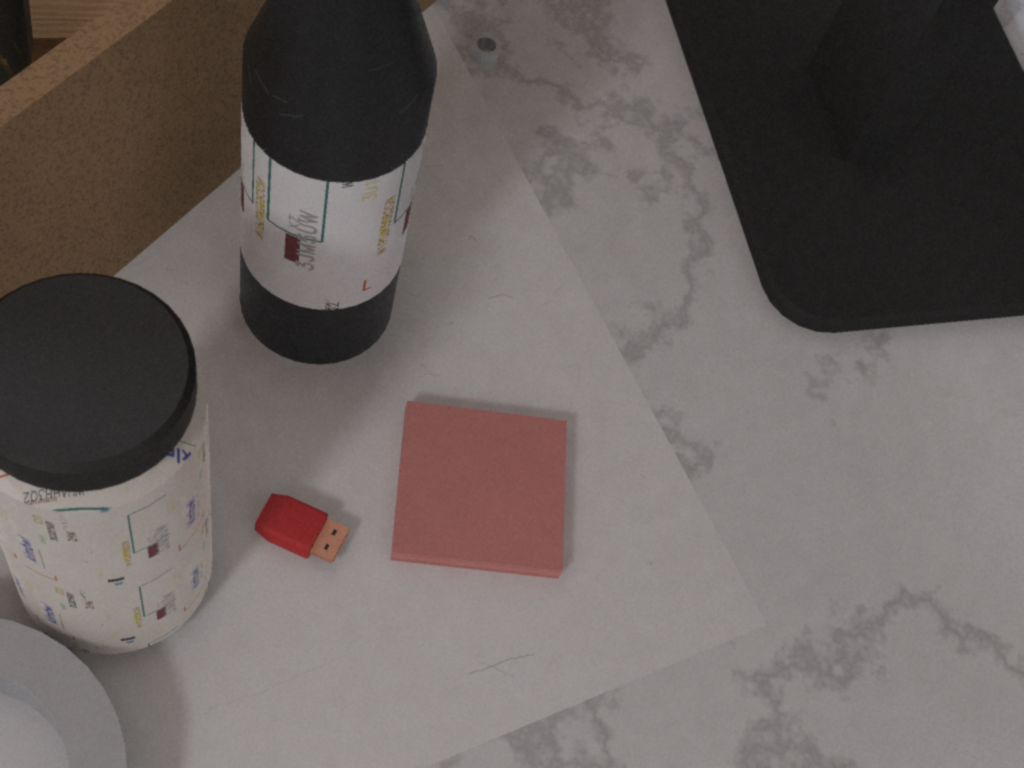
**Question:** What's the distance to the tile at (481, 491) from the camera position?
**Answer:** About 0.503 m

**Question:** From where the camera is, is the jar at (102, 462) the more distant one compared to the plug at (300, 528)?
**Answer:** No

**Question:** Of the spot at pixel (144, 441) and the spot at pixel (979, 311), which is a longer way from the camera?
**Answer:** The spot at pixel (979, 311)

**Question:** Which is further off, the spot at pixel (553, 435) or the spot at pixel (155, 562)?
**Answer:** The spot at pixel (553, 435)

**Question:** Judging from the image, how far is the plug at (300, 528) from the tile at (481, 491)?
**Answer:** About 0.068 m

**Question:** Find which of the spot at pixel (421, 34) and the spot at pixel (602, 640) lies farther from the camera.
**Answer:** The spot at pixel (602, 640)

